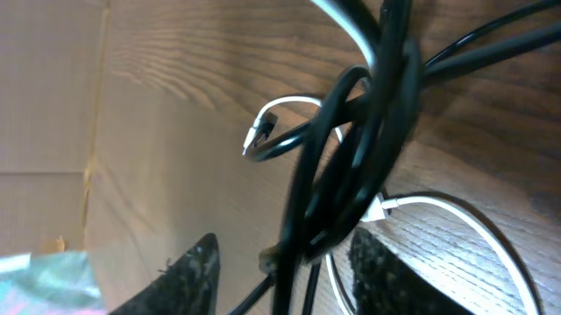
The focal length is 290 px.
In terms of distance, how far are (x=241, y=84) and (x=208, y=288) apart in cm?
19.8

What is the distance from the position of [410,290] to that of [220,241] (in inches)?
8.93

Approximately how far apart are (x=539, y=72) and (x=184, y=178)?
303mm

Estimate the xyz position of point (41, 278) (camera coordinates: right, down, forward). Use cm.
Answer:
(-59.1, 30.7, 70.4)

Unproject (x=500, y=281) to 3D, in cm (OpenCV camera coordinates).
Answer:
(9.2, 5.2, 11.7)

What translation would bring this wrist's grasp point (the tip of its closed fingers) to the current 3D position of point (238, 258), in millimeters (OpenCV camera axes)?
(-34, 54, 151)

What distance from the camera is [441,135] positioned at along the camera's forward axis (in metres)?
0.134

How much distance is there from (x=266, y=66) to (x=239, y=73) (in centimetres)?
3.6

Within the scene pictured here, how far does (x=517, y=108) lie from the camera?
0.115 m

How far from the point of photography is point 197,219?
29.8 centimetres

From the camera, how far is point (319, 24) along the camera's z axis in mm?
190

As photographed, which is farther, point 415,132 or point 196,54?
point 196,54

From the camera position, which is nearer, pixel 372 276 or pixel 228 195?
pixel 372 276

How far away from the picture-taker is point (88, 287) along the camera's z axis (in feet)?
2.570

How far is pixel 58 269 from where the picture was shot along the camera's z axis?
721 mm

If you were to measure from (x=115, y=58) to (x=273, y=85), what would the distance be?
1.574 feet

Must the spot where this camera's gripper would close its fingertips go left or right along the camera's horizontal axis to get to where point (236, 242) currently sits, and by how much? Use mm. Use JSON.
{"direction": "left", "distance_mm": 36}

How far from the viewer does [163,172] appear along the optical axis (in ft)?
1.200

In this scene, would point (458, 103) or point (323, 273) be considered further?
point (323, 273)

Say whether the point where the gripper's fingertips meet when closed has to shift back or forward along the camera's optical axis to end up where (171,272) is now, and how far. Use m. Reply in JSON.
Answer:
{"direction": "back", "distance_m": 0.026}

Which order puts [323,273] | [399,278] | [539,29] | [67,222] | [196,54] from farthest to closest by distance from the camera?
1. [67,222]
2. [196,54]
3. [323,273]
4. [539,29]
5. [399,278]

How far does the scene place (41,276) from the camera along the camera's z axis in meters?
0.703

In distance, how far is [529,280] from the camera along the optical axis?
4.35 inches

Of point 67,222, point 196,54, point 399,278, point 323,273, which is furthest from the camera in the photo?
point 67,222

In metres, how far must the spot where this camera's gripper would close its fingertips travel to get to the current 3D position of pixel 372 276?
0.033

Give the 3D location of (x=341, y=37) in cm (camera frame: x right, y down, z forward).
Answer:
(4.0, -7.4, 17.7)

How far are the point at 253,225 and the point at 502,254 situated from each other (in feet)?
0.532
